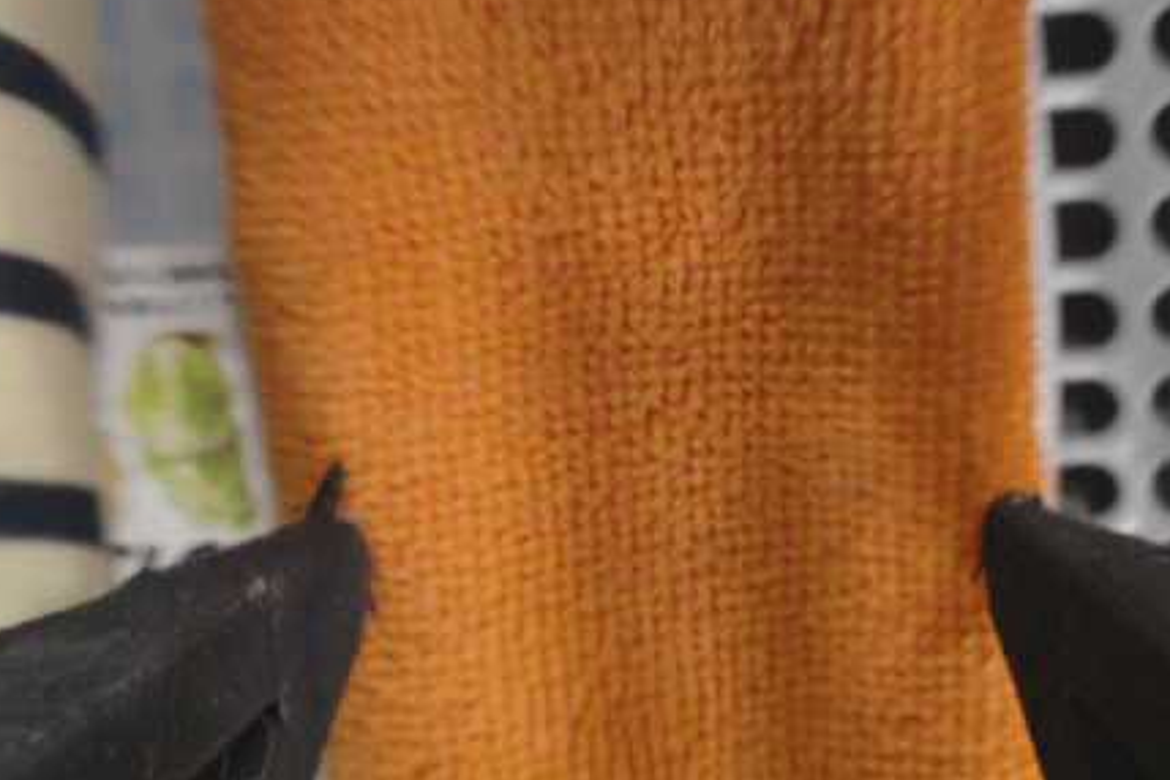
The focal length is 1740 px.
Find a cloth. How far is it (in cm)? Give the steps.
Location: (661, 426)
Opposite edges: (276, 453), (1031, 433)
Size in the image = √((1031 - 276)² + (453 - 433)²) = 755 px
Physical size ≈ 7.4 cm
Distance = focal length · physical size / size in the image = 1740 · 7.4 / 755 = 17.1 cm
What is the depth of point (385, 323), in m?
0.16
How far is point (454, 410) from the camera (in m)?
0.17
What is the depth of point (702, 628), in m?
0.16
